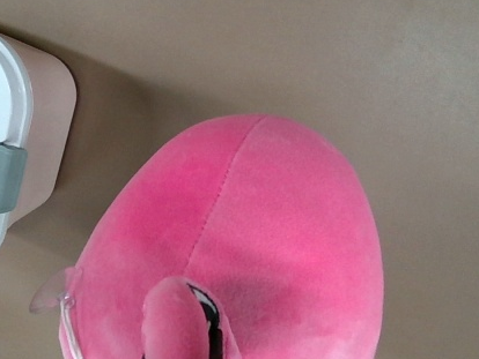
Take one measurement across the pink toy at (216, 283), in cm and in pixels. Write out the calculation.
Actual size ≈ 14.4 cm
Opposite edges: (61, 343), (374, 224)
Apparent size = √((374 − 61)² + (343 − 224)²) = 335 px
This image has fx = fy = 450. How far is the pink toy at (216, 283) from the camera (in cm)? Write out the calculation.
Depth = focal length × actual size / apparent size = 450 × 14.4 / 335 = 19.3 cm
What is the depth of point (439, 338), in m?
0.511
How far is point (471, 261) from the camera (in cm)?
48.0
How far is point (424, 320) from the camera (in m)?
0.509
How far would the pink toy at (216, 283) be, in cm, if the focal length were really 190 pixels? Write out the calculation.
Depth = focal length × actual size / apparent size = 190 × 14.4 / 335 = 8.2 cm
